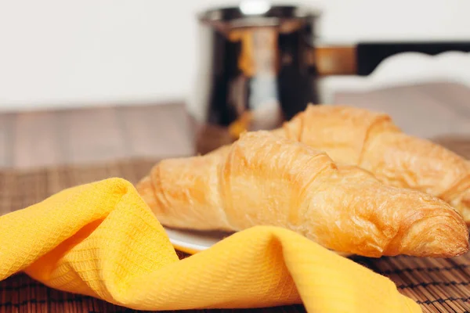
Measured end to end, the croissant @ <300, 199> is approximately 0.13 m.
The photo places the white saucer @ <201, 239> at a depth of 0.43 m.
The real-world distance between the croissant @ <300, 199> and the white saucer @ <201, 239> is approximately 0.05 m.
